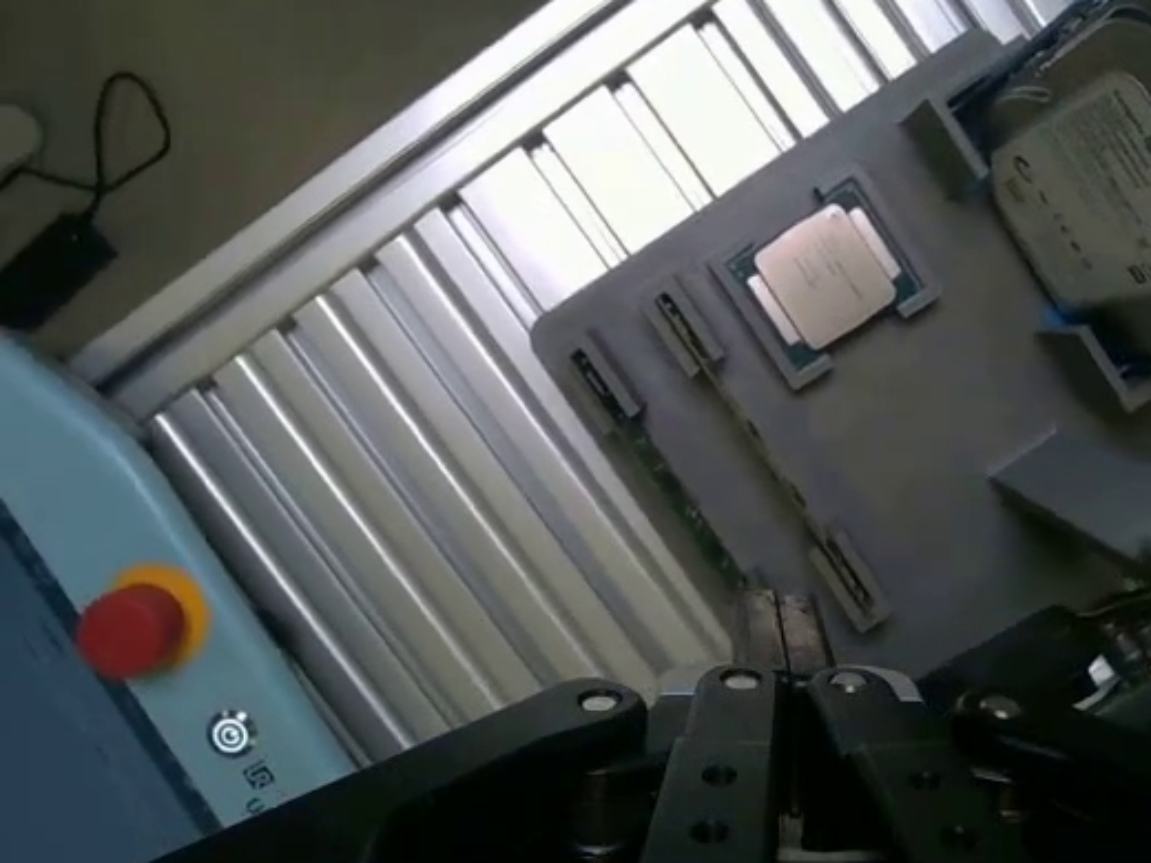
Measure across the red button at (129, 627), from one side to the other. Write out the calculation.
Real span ≈ 2.8 cm
Edges: (112, 593), (151, 671)
Span in the image = √((151 - 112)² + (671 - 593)²) = 87 px
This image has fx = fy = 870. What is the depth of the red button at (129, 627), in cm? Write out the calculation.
Depth = focal length × real span / span in the image = 870 × 2.8 / 87 = 28.0 cm
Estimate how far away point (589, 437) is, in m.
0.337
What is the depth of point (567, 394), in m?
0.335
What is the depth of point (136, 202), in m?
1.210
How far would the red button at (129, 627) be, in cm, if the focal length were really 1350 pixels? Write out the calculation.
Depth = focal length × real span / span in the image = 1350 × 2.8 / 87 = 43.4 cm
